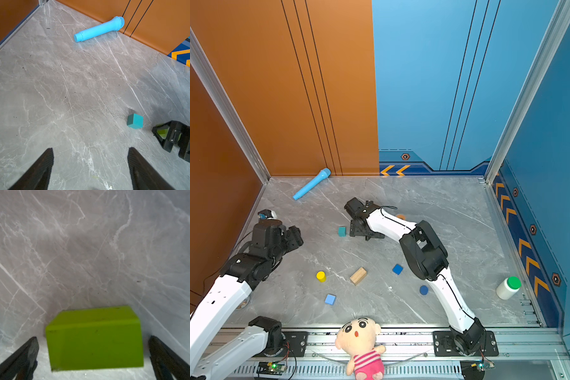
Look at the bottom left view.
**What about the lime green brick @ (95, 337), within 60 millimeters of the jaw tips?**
yes

